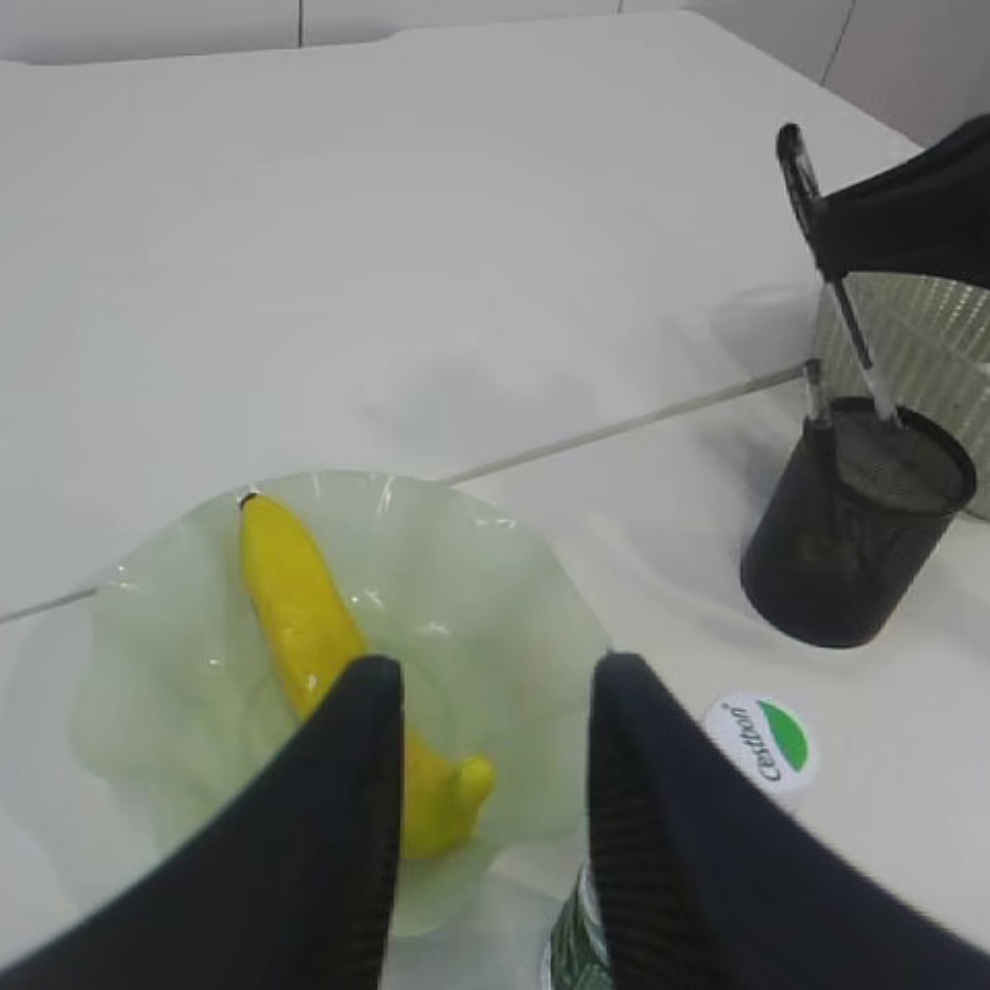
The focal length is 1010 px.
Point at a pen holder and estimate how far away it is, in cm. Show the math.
Pixel: (830, 541)
Opposite edges: (774, 626), (919, 415)
Size in pixels = √((919 - 774)² + (626 - 415)²) = 256 px
Actual size ≈ 13.0 cm
Depth = focal length · actual size / size in pixels = 1010 · 13.0 / 256 = 51.3 cm
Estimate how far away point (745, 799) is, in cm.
8.6
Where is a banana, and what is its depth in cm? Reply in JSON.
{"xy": [310, 630], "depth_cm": 43.9}
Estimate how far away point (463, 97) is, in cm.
96.7
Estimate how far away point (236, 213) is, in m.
0.759
